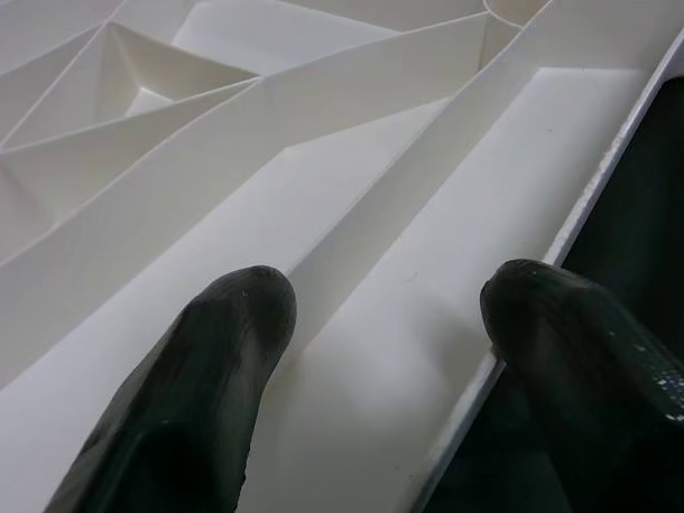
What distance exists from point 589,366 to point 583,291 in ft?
0.043

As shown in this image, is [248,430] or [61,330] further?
[61,330]

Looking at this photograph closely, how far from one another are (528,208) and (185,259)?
121 millimetres

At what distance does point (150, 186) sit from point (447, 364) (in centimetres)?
11.0

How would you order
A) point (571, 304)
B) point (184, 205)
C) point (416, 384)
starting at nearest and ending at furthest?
point (571, 304) < point (416, 384) < point (184, 205)

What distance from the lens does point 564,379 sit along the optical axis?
71 mm

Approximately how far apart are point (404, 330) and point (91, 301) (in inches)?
3.87

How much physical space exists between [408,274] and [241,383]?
0.090m

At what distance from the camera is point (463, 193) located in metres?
0.172

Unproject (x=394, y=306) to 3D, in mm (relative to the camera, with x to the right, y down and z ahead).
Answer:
(16, 15, 141)

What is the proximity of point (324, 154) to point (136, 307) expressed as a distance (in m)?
0.094

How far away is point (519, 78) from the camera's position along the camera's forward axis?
197mm

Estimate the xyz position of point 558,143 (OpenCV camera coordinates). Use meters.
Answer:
(0.085, -0.044, 0.176)

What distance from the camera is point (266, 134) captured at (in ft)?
0.591

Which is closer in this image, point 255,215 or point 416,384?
point 416,384

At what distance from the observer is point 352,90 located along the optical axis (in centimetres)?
18.6

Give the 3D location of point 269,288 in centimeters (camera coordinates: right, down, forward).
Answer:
(-1.4, 0.6, 8.9)

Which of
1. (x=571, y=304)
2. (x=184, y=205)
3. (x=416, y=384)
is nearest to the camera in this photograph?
(x=571, y=304)

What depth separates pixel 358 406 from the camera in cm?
12.1

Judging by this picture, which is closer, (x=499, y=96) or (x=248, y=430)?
(x=248, y=430)

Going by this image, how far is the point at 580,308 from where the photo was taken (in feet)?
0.229

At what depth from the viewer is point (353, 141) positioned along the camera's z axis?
193 millimetres

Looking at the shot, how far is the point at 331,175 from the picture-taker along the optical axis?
0.596 feet
